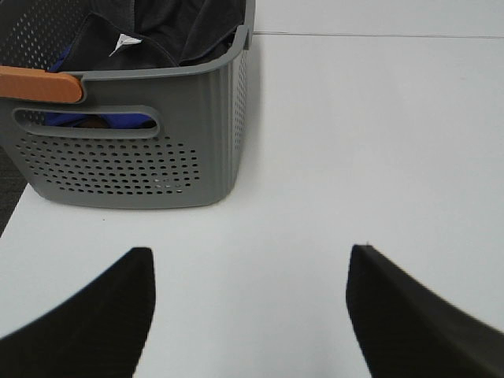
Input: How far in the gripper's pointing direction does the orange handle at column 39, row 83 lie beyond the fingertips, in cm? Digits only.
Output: 19.4
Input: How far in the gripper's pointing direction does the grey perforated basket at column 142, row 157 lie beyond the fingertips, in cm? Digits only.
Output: 24.8
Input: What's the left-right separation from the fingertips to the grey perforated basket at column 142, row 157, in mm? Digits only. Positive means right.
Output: -98
